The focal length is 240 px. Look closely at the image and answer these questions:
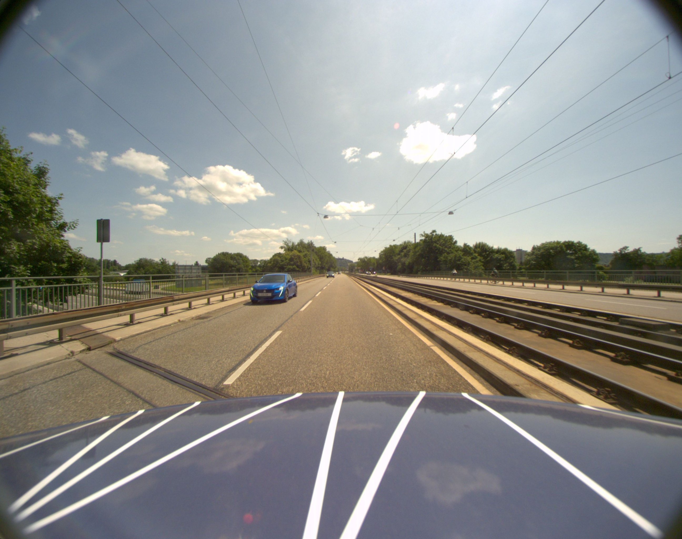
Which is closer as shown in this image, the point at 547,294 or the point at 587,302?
the point at 587,302

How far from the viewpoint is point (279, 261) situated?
7669 cm

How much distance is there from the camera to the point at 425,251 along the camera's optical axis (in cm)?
5881

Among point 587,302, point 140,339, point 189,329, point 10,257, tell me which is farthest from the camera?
point 587,302

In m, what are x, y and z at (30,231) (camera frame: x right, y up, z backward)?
(-10.81, 1.41, -8.32)

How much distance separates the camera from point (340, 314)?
8.83 m

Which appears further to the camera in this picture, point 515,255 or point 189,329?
point 515,255

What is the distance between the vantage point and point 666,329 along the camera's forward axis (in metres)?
6.05

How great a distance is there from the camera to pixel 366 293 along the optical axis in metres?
16.7

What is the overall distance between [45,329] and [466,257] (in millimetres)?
57289

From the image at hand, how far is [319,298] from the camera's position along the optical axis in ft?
46.2

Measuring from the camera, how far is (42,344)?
5475mm

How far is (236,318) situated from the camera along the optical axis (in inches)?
350

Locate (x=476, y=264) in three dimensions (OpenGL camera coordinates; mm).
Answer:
(28172, 1555, -50433)

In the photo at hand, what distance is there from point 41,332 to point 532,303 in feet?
52.5

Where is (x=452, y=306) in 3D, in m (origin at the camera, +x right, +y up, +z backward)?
(5.02, -1.54, -10.86)

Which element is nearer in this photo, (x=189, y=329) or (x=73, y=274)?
(x=189, y=329)

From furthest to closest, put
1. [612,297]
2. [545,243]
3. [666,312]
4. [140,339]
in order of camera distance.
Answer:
[545,243] → [612,297] → [666,312] → [140,339]

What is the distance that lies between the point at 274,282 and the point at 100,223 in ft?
24.2

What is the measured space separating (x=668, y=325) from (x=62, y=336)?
1543cm

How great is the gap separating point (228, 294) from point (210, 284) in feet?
20.1

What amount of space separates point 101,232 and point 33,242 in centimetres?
209

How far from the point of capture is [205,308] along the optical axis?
10.7m
